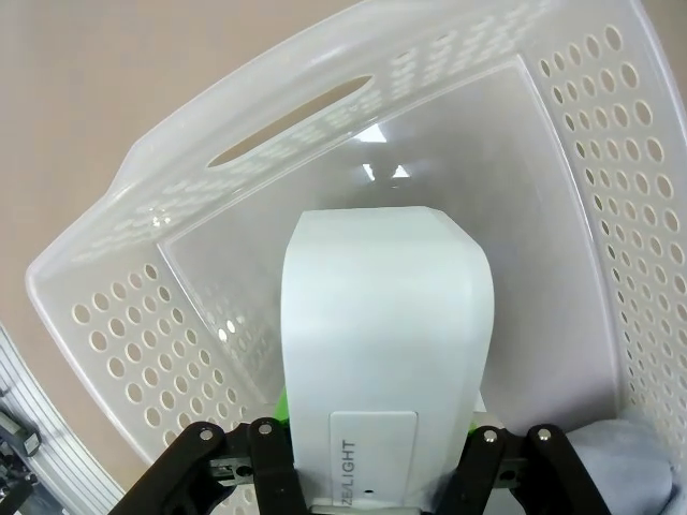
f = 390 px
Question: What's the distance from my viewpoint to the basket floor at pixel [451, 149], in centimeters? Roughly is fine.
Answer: 15 centimeters

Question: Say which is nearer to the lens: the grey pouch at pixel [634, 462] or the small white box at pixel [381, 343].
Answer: the small white box

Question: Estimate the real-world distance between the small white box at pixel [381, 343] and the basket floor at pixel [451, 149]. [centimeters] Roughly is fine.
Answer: 11 centimeters

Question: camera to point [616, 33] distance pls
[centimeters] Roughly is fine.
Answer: 8 centimeters

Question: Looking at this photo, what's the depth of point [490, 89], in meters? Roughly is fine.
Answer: 0.15 meters

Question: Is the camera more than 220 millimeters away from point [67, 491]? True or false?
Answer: true

